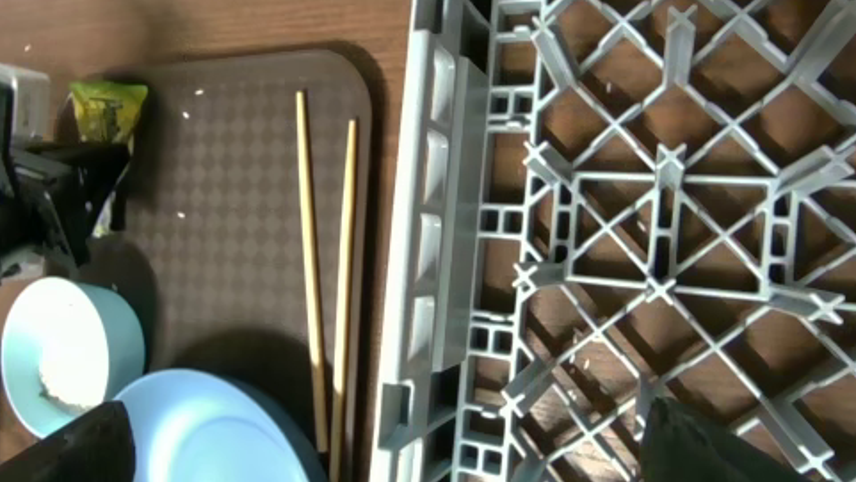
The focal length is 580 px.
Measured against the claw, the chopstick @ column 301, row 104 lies left.
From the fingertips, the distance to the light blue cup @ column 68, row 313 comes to 0.432 meters.
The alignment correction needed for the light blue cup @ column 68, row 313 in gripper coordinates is 0.253 meters left and 0.168 meters down.
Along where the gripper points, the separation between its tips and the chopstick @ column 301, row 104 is 0.318 meters.
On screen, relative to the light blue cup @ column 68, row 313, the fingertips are lower.
